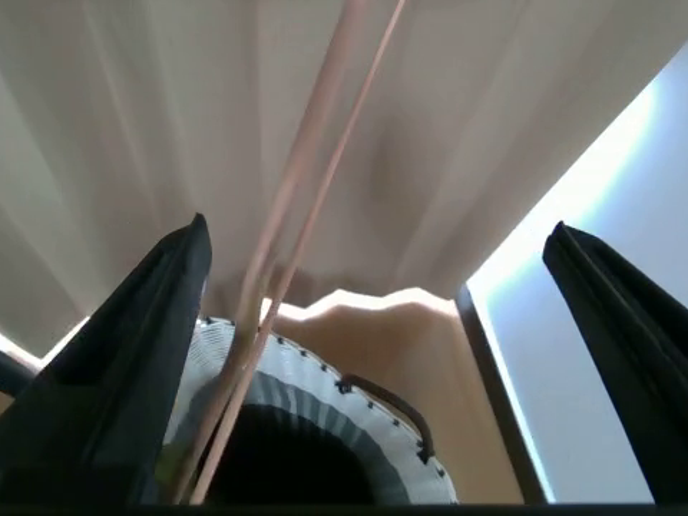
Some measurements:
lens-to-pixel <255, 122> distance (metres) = 0.642
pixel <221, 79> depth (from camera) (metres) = 0.555
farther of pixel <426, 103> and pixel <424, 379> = pixel <424, 379>
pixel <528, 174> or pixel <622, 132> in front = pixel <622, 132>
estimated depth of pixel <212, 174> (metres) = 0.710
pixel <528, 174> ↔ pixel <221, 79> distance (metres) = 0.531
